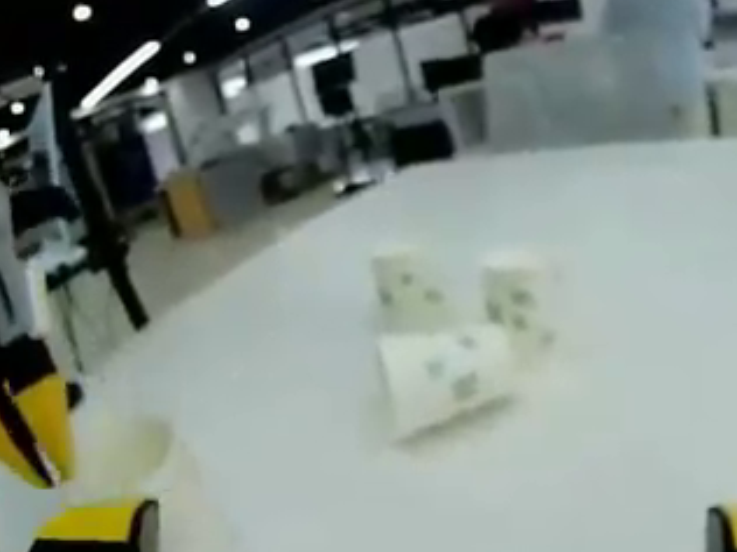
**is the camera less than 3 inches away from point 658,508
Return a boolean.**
False

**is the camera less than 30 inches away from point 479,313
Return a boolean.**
True

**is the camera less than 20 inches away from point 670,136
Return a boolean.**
False

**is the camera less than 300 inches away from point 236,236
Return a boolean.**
True

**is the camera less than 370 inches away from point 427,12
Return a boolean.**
True

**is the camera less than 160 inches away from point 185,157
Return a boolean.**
False

